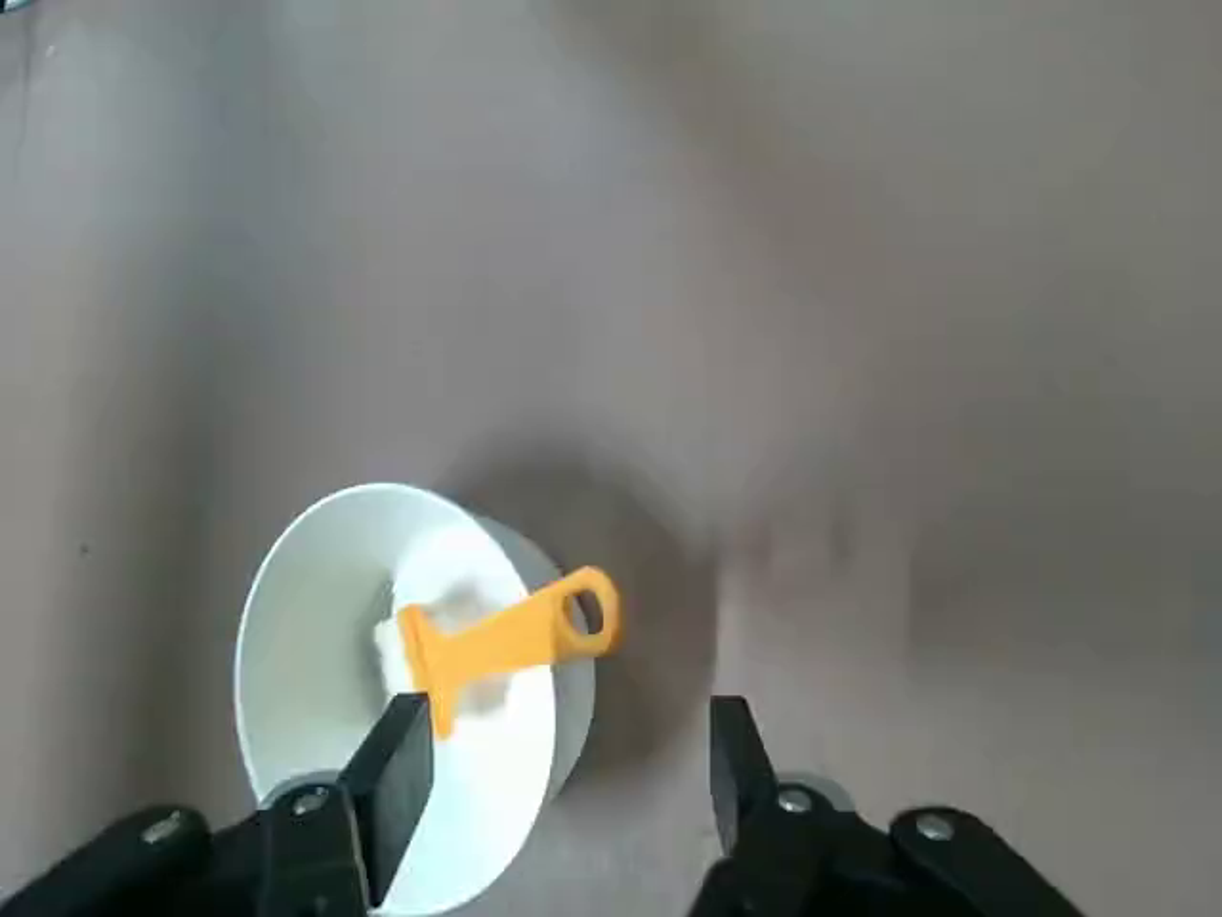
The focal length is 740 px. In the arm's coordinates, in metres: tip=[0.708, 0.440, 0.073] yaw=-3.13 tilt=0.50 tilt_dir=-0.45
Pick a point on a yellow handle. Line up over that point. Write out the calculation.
Yellow handle: pixel (531, 631)
Spot straight below the gripper: (686, 668)
Error right in the image ~ -0.019 m
Error up in the image ~ 0.015 m
Image right, in the arm's axes = (cos(yaw), sin(yaw)) = (cos(-3.13), sin(-3.13)) = (-1.000, -0.012)
Image up, in the arm's axes = (-sin(yaw), cos(yaw)) = (0.012, -1.000)
Move = error right * image right + error up * image up = -0.019 * (-1.000, -0.012) + 0.015 * (0.012, -1.000) = (0.019, -0.015) m
New position = tip + move = (0.708, 0.440) + (0.019, -0.015) = (0.727, 0.425) m
Distance to move = sqrt(0.019**2 + (-0.015)**2) = 0.024 m
Already lined up (within 0.02 m)? 0.024 >= 0.02, so no
